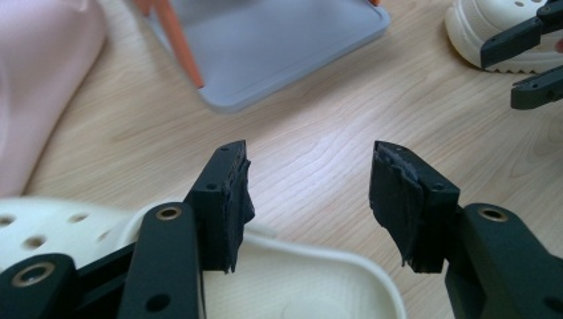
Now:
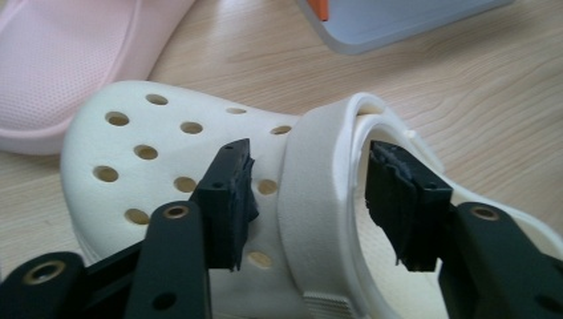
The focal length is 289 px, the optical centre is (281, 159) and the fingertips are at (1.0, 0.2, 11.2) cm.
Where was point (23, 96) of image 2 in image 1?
out of view
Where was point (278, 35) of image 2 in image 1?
[161, 105]
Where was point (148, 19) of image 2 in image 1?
[19, 122]
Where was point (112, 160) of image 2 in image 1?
out of view
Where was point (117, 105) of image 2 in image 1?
out of view
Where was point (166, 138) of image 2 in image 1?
[5, 260]
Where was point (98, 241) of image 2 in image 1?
out of view
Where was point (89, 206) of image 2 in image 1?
out of view
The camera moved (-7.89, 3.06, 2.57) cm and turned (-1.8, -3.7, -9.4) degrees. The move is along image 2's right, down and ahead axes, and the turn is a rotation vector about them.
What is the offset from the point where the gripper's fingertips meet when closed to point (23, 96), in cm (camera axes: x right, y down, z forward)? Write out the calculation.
In image 1: out of view, so can't triangulate
Depth ≈ 15.6 cm
Right of the camera ≈ -14.1 cm
Down from the camera ≈ -3.4 cm
From the fingertips = (right, down, depth) - fingertips = (-14.1, -3.4, 15.6) - (1.0, 0.2, 11.2) = (-15.1, -3.6, 4.4) cm
Between the fingers? no
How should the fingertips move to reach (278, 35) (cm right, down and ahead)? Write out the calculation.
In image 1: (161, 105)
Lens distortion: small
Corrected for the turn = (161, 105) rotated by (1.8, 3.7, 9.4) degrees = (192, 80)
Parallax in x = 192 - 278 = -86 px
Pixels from centre = 192 - 281 = -89 px
Depth = (focal length × move right - pixels from centre × move ahead) / parallax = (289 × (-7.89) - (-89) × 2.57) / (-86) = (-2280.21 - (-228.73)) / (-86) = -2051.48 / (-86) = 23.9 cm
Right of the camera = (x - centre x) × depth / focal length = (278 - 281) × 23.9 / 289 = -0.2 cm
Down from the camera = (y - centre y) × depth / focal length = (35 - 159) × 23.9 / 289 = -10.3 cm
From the fingertips = (right, down, depth) - fingertips = (-0.2, -10.3, 23.9) - (1.0, 0.2, 11.2) = (-1.2, -10.5, 12.7) cm
Between the fingers? no
